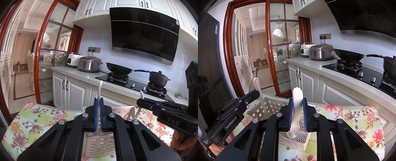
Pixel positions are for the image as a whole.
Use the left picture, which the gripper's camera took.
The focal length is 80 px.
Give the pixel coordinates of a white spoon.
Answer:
[99,90]

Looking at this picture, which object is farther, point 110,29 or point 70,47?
point 70,47

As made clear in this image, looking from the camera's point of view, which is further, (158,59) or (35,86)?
(35,86)

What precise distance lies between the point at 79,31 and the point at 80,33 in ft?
0.167

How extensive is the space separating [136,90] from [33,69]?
1374 mm

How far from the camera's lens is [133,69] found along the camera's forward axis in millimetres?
1008

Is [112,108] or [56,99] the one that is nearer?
[112,108]

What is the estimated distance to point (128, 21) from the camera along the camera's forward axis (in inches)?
25.72

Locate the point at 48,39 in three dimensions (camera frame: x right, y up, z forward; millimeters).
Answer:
(-817, 686, 922)

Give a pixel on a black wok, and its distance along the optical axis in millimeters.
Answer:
[118, 70], 737 millimeters

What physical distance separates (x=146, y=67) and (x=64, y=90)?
1155mm

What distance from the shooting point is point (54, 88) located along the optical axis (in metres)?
1.050

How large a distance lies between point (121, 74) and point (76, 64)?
0.718 m

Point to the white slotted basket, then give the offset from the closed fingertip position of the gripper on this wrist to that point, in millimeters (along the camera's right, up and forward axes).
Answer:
[99,146], offset (1, -96, -17)

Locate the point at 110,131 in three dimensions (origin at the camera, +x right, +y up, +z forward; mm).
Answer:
(12, -52, 67)

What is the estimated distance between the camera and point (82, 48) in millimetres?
1393

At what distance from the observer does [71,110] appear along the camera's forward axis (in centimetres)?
35.1

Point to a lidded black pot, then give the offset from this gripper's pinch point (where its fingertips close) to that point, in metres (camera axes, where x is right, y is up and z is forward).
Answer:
[158,78], offset (0.567, 0.066, 0.430)

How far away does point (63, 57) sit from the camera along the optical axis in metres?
1.335

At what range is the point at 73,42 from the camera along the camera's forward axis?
1.323 meters

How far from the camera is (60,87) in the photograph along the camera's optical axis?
0.951 meters
